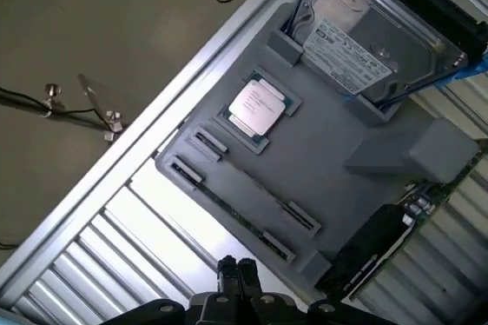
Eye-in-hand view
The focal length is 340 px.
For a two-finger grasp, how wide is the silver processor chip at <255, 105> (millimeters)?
42mm

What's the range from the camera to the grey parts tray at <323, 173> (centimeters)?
32cm

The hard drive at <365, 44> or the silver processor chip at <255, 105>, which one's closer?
the hard drive

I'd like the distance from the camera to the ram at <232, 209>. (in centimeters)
33cm

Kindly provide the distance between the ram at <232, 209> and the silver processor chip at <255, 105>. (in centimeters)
10cm

